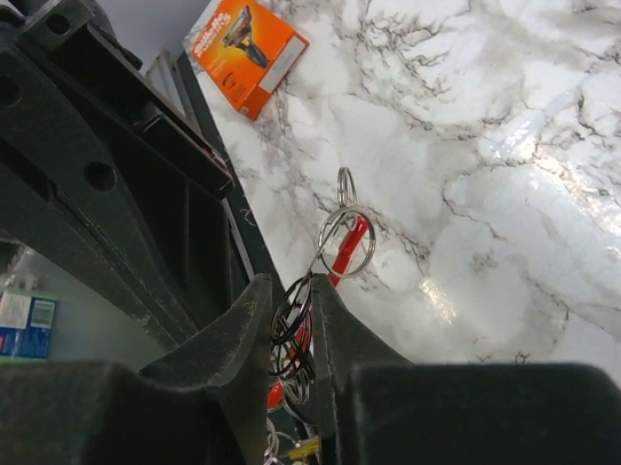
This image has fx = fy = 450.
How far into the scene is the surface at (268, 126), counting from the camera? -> 0.457 meters
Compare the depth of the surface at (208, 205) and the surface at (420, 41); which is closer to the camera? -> the surface at (208, 205)
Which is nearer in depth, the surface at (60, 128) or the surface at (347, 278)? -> the surface at (60, 128)
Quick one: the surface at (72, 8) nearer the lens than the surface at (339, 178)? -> yes
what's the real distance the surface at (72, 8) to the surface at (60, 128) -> 0.037 meters
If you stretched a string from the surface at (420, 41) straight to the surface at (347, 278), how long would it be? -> 0.196 meters
